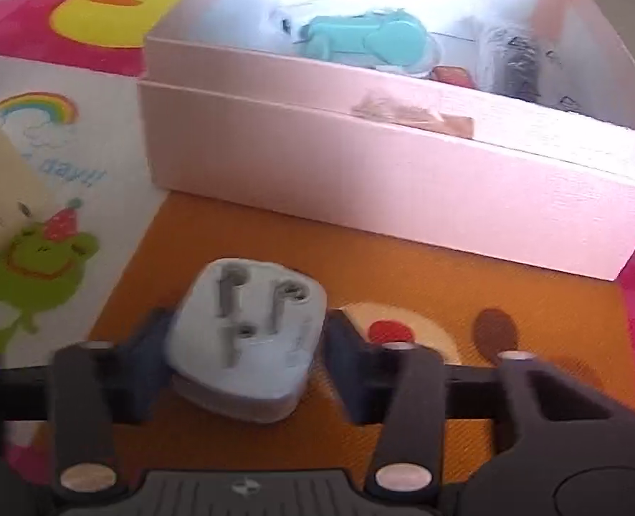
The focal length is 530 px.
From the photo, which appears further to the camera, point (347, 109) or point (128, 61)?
point (128, 61)

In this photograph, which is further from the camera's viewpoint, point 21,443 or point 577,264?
point 577,264

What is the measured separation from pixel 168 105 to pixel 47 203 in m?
0.069

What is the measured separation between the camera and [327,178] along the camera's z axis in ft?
0.627

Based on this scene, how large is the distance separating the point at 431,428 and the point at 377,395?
0.023m

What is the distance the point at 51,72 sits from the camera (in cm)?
26.6

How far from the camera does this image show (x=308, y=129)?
0.582 ft

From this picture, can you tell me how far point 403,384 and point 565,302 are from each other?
0.447ft

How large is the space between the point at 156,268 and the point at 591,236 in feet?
0.535

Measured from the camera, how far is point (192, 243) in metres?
0.196

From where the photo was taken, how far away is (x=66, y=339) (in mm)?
163

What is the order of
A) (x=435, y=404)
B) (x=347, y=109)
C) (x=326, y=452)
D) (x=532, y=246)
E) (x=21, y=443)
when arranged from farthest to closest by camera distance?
(x=532, y=246) → (x=347, y=109) → (x=326, y=452) → (x=21, y=443) → (x=435, y=404)

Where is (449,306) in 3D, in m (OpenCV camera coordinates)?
(0.047, 0.018, 0.188)

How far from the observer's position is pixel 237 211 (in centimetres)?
20.9

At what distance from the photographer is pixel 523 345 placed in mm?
179

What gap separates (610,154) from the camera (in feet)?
0.525

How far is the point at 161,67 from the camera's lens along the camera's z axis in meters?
0.171

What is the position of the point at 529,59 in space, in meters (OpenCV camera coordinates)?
(0.124, -0.108, 0.272)

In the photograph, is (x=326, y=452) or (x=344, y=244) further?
(x=344, y=244)

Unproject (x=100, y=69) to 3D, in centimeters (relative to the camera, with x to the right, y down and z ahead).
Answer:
(-12.2, -10.6, 27.2)

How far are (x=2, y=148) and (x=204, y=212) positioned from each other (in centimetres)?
8.4

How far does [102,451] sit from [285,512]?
0.080ft

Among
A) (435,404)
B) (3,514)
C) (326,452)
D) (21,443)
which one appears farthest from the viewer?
(326,452)
